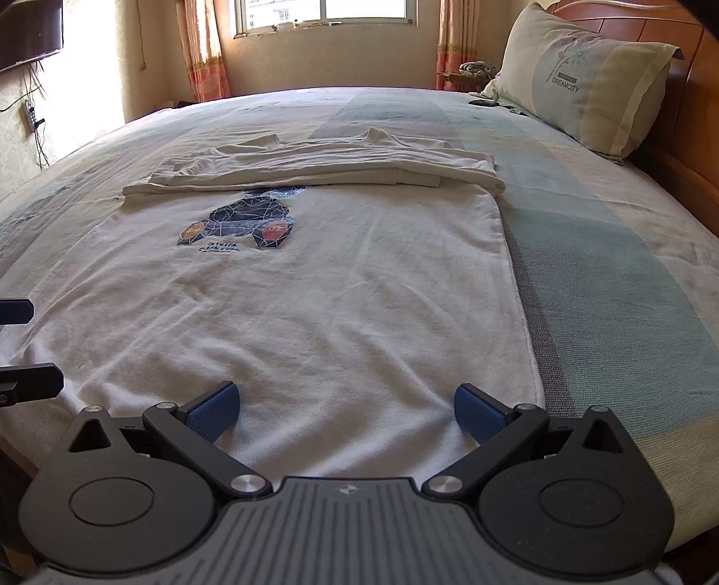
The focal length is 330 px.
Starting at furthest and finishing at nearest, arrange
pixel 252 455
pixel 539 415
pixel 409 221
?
pixel 409 221, pixel 252 455, pixel 539 415

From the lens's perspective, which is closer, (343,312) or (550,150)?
(343,312)

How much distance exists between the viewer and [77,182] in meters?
0.492

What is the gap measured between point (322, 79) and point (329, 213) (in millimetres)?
2434

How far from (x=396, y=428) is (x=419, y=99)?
104.7 centimetres

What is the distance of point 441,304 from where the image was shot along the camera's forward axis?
0.610ft

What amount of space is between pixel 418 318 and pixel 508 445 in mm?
113

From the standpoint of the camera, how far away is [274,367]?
0.157 m

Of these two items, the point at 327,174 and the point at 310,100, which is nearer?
the point at 327,174

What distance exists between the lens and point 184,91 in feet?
6.884

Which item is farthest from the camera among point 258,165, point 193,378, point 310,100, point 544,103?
point 310,100

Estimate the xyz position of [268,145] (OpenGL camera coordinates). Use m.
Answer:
(-0.121, 0.247, -0.452)

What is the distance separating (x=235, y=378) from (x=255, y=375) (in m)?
0.010

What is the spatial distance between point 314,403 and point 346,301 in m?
0.068

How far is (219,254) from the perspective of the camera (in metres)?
0.230

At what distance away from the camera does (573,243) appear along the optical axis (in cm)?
23.8

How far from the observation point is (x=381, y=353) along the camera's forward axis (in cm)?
16.1

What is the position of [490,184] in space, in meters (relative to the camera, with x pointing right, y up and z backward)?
(0.138, 0.122, -0.290)

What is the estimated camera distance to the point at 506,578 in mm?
33

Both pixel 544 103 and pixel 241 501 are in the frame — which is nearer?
pixel 241 501

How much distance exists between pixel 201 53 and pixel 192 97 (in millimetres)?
434

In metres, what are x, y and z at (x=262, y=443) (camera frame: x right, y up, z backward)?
(-0.035, -0.055, -0.127)

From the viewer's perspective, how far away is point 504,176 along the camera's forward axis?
35.0 cm
